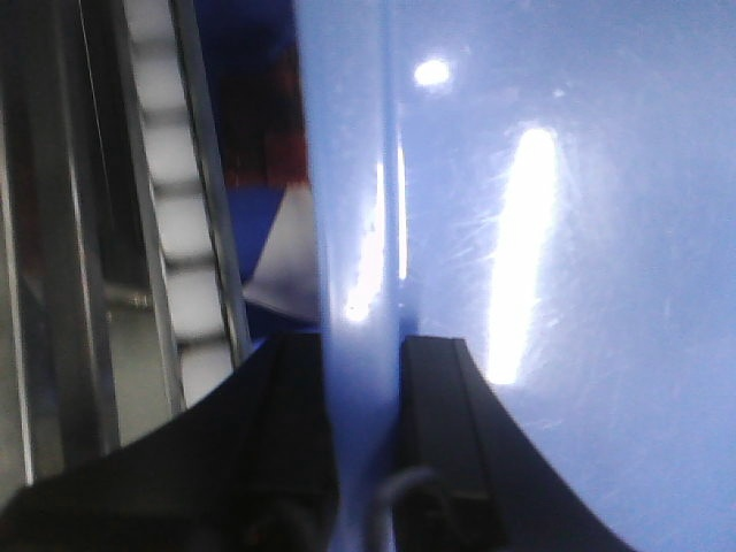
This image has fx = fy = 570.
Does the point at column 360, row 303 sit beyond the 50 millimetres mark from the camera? yes
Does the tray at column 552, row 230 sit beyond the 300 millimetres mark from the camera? no
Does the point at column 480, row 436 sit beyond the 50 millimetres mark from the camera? yes
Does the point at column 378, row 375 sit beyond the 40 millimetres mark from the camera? yes
